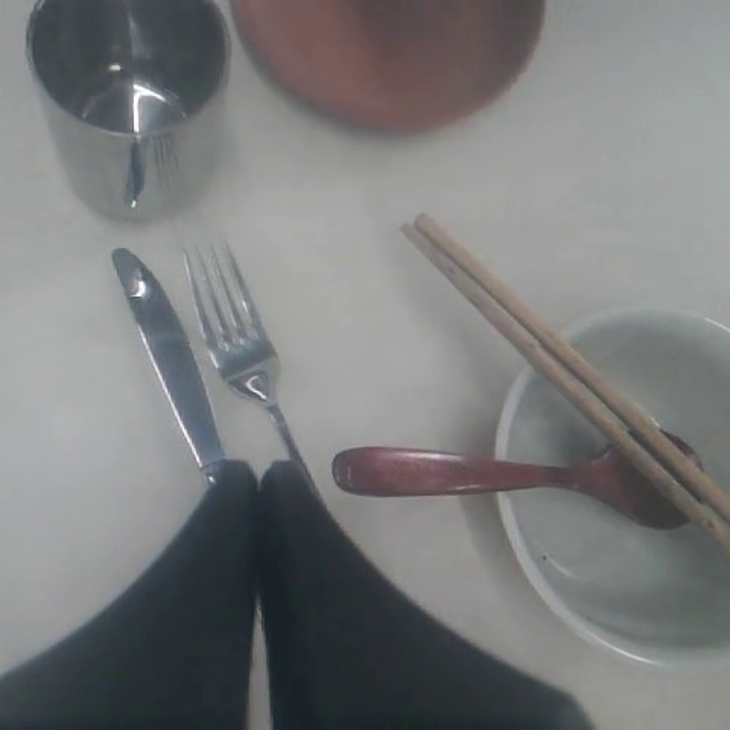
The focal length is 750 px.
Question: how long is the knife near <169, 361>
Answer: 0.101 m.

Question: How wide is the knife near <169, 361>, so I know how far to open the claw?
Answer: 0.017 m.

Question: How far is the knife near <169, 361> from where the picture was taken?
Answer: 0.316 m.

